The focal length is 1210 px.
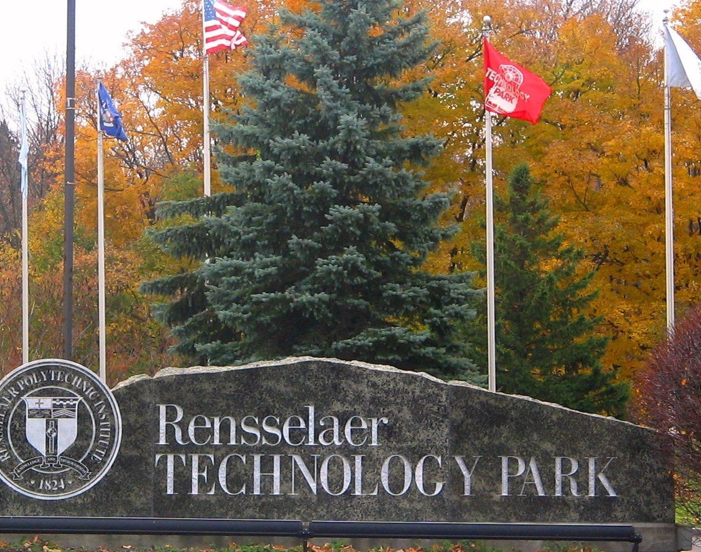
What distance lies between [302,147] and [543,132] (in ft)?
48.3

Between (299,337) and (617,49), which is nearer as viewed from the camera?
(299,337)

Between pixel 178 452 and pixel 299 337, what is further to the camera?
pixel 299 337

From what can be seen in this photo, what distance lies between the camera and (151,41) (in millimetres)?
38845

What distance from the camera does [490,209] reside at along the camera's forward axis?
21.7m

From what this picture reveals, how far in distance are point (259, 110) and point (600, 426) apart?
11313 millimetres

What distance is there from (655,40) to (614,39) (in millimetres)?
3736

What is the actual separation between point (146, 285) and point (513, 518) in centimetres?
1279

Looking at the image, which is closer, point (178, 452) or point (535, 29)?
point (178, 452)

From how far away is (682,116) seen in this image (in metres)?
31.5

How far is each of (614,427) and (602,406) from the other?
15.6 meters

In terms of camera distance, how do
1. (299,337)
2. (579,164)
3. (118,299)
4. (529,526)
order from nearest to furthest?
(529,526), (299,337), (579,164), (118,299)

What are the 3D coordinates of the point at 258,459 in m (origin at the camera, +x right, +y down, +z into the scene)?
(-0.99, 1.96, 13.04)

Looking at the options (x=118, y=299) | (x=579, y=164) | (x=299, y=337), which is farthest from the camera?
(x=118, y=299)

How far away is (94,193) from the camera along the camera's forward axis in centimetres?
4069

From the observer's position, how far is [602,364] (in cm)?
3088

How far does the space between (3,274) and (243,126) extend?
64.1ft

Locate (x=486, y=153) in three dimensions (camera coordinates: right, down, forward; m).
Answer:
(2.45, -2.20, 21.76)

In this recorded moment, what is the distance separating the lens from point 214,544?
502 inches

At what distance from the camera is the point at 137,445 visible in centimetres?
1302

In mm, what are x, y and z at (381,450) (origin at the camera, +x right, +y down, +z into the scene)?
(326, 1864, 13011)

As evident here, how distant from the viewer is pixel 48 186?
52380 millimetres

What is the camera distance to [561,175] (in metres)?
33.4
